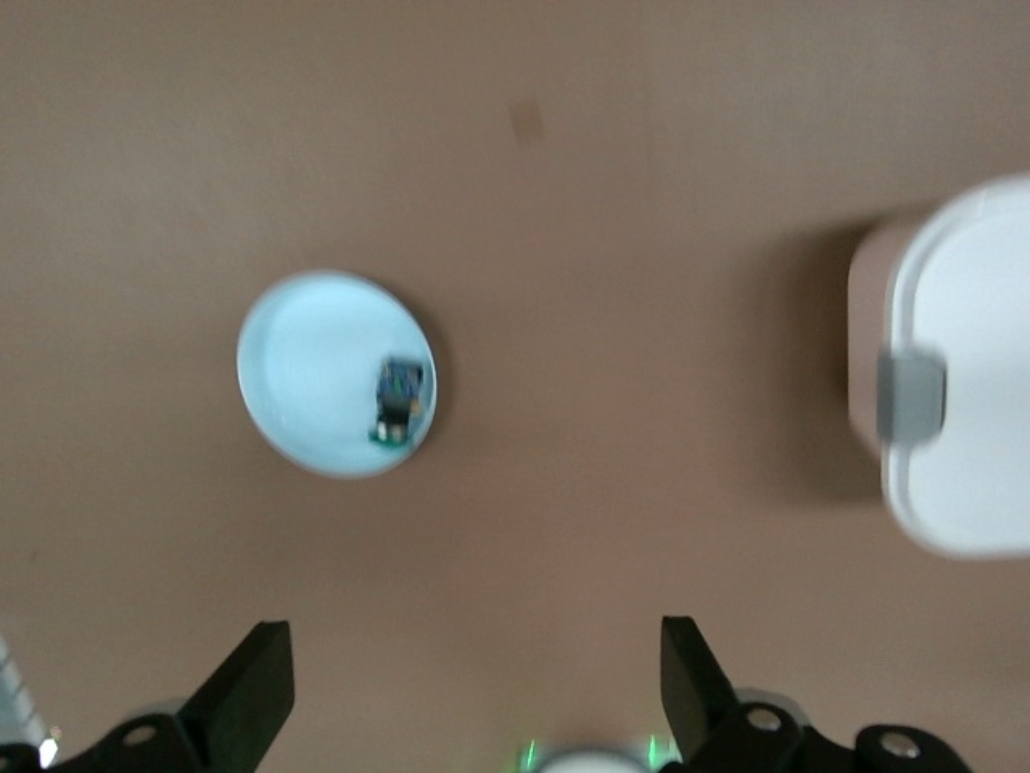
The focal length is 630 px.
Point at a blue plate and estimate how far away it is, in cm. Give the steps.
Pixel: (319, 334)
Edge pixels: (336, 272), (336, 475)
Size in the image = 475 - 272 = 203 px
Physical size ≈ 19.0 cm
Distance from the camera = focal length · physical size / size in the image = 630 · 19.0 / 203 = 59.0 cm
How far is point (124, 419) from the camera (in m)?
0.615
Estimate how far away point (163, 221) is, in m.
0.551
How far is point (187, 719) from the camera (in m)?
0.113
